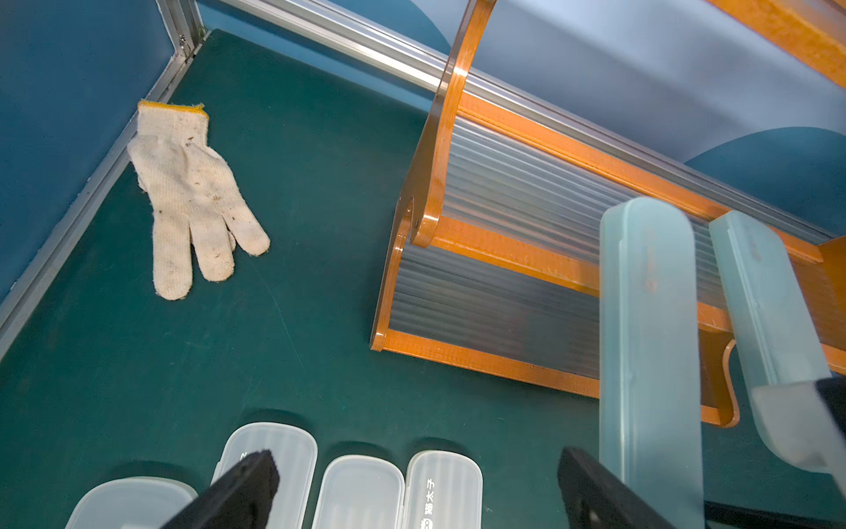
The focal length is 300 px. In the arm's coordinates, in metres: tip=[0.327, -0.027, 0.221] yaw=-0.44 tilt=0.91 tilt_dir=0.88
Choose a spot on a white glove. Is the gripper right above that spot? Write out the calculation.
White glove: pixel (186, 179)
Going straight down, the gripper lands at: (351, 432)
Offset right in the image ≈ -0.186 m
Offset up in the image ≈ 0.224 m
Image right, in the arm's axes = (cos(yaw), sin(yaw)) = (cos(-0.44), sin(-0.44)) = (0.905, -0.426)
Image up, in the arm's axes = (-sin(yaw), cos(yaw)) = (0.426, 0.905)
Move = offset right × image right + offset up × image up = -0.186 × (0.905, -0.426) + 0.224 × (0.426, 0.905) = (-0.073, 0.282) m
Goal = tip + move = (0.327, -0.027) + (-0.073, 0.282) = (0.254, 0.255) m
Length of the move = √((-0.073)² + 0.282²) = 0.291 m
Lined up (within 0.02 m)? 0.291 ≥ 0.02, so no
